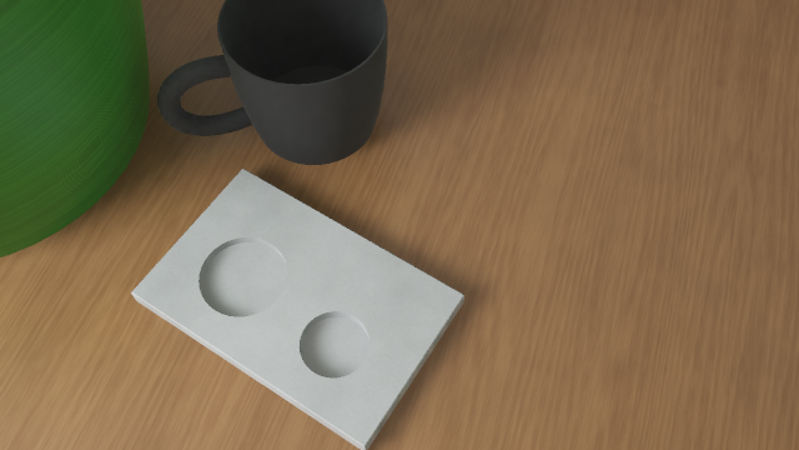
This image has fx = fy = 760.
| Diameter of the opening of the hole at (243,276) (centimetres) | 3.9 centimetres |
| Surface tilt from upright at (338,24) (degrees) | 5° |
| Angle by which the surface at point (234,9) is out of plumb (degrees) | 1° |
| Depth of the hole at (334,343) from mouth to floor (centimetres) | 0.6 centimetres |
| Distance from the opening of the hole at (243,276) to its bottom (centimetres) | 0.5 centimetres |
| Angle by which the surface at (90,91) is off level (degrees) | 83° |
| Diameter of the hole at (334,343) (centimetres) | 3.0 centimetres |
